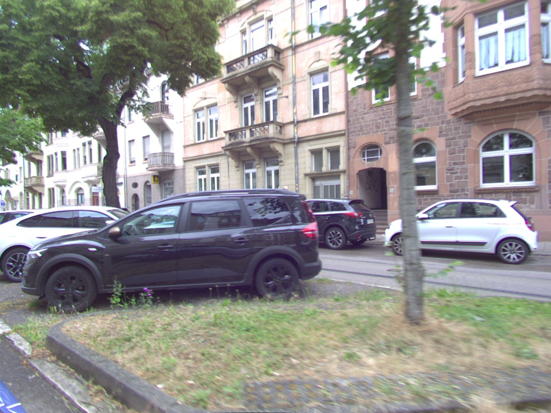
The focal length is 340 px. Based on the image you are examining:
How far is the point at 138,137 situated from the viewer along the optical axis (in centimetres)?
2656

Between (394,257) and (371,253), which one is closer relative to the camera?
(394,257)

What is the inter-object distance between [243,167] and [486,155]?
11.7 m

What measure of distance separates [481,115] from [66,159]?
37.5 meters

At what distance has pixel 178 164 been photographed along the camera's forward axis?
76.1 ft

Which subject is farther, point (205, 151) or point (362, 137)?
point (205, 151)

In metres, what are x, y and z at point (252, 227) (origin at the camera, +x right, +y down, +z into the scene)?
(-0.34, 0.30, 4.93)

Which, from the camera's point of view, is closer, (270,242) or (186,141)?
(270,242)

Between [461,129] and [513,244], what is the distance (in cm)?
597

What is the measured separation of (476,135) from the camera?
12.6 metres

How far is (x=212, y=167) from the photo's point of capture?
2159 cm

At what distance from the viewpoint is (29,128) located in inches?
553

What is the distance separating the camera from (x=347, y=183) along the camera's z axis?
15.6 meters

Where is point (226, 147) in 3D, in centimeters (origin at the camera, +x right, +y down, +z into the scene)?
(-274, -315, 1889)

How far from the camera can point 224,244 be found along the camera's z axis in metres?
4.81

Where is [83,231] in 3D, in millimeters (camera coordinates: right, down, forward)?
(-3168, 405, 5526)

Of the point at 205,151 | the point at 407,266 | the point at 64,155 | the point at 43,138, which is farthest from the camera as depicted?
the point at 64,155

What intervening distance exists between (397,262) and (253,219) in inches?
201

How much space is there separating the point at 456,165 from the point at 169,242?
11.8 m

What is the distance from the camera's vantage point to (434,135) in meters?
13.5

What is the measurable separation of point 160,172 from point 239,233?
2124 cm

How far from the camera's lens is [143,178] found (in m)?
26.4

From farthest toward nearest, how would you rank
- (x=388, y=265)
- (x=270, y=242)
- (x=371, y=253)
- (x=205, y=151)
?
(x=205, y=151), (x=371, y=253), (x=388, y=265), (x=270, y=242)
